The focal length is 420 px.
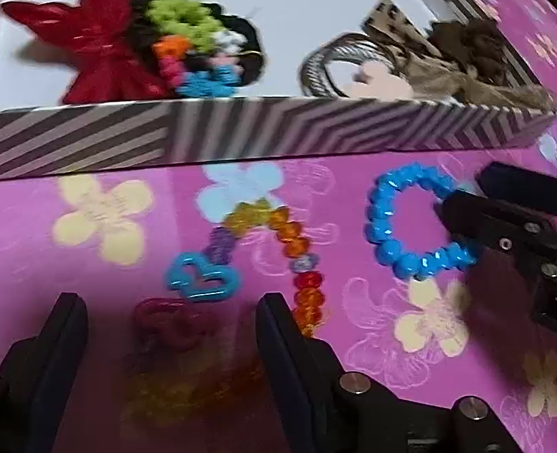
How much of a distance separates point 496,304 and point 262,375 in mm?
118

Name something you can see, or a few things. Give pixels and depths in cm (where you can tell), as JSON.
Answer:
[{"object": "red bow", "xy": [100, 39], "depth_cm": 14.3}, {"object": "blue bracelet", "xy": [378, 209]}, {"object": "multicoloured bead string", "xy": [290, 236]}, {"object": "striped box", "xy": [175, 141], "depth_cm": 13.6}]

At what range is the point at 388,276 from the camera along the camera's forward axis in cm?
16.1

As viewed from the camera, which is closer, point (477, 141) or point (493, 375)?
point (493, 375)

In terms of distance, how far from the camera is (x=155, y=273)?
131 mm

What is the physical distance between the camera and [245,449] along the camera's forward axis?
115mm

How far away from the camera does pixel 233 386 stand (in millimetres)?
123

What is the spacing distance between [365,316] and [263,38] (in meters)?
0.148

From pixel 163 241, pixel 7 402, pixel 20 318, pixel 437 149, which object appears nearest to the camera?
pixel 7 402

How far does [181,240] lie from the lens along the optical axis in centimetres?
14.0

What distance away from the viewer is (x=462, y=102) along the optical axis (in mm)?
233

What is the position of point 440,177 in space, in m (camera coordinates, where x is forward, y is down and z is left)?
(0.195, -0.022, -0.081)

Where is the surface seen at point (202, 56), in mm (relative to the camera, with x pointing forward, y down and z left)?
(154, -67, 28)

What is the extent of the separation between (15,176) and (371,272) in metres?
0.138

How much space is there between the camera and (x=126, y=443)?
4.10 inches

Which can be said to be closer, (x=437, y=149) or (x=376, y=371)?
(x=376, y=371)

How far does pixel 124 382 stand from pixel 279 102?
0.100 m

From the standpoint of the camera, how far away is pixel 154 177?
0.147 metres
